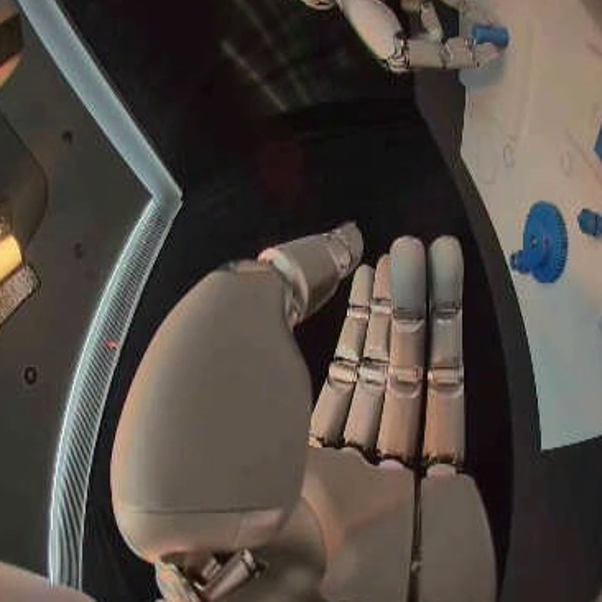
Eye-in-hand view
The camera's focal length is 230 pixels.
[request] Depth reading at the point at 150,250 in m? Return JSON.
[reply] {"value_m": 1.60}
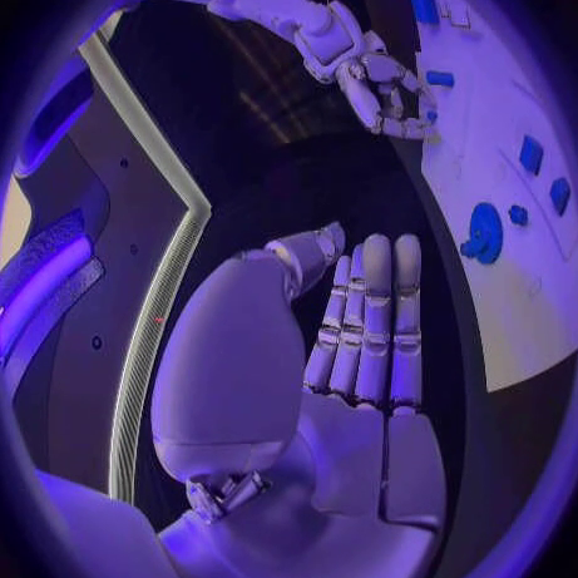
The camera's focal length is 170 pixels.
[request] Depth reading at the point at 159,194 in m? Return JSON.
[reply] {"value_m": 1.45}
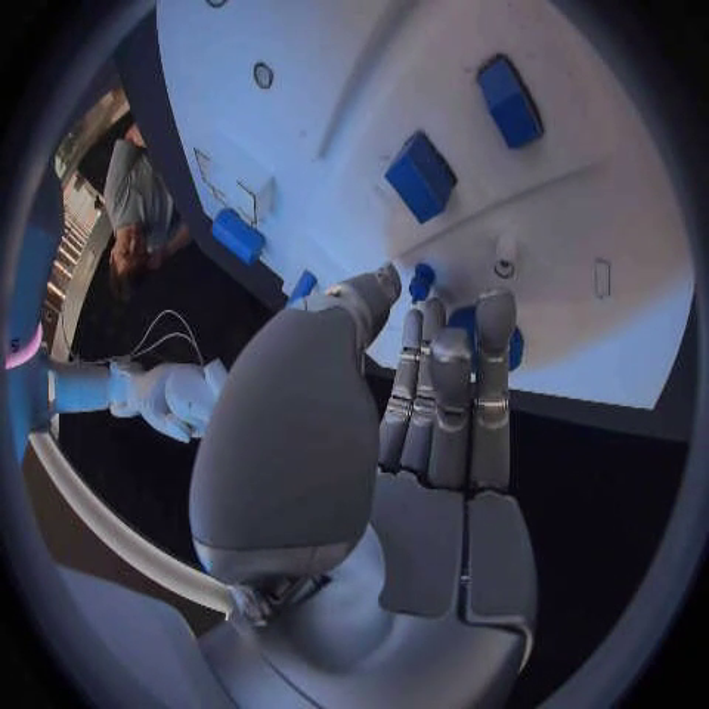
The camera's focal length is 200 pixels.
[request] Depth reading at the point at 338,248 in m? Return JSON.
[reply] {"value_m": 0.15}
